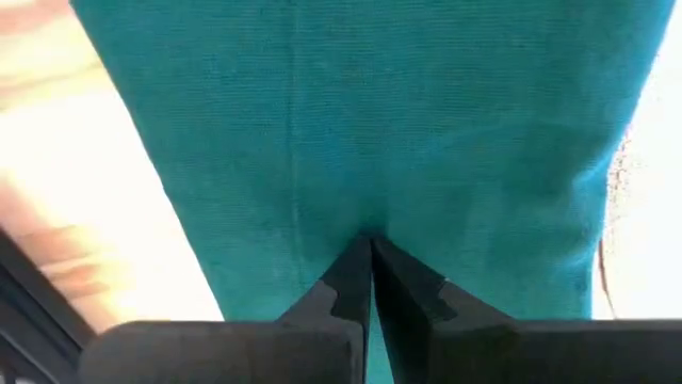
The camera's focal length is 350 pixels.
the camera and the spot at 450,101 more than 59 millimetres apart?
Yes
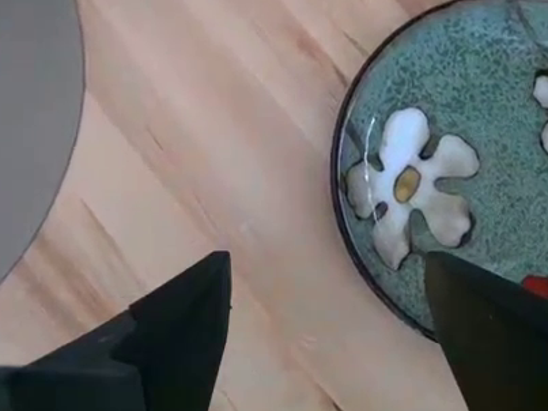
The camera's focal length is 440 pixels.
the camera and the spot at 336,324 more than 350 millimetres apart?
No
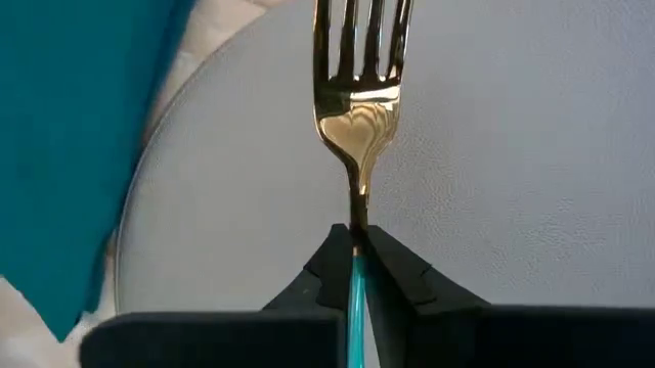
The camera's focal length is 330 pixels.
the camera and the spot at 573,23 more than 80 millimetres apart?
Yes
